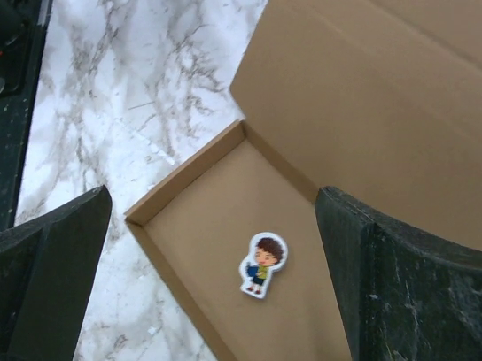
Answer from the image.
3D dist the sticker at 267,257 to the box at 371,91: 15 cm
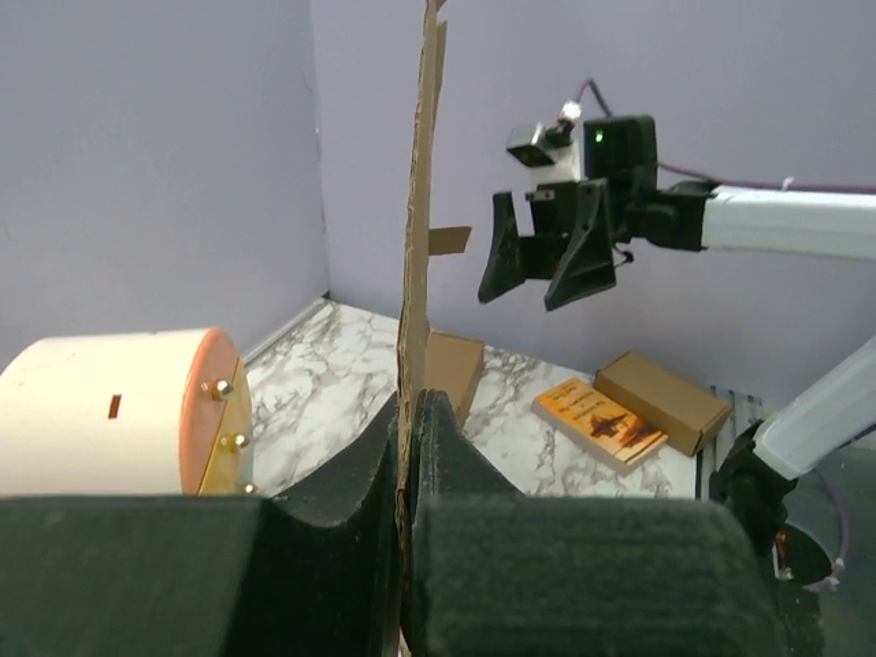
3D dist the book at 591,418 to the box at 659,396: 11 cm
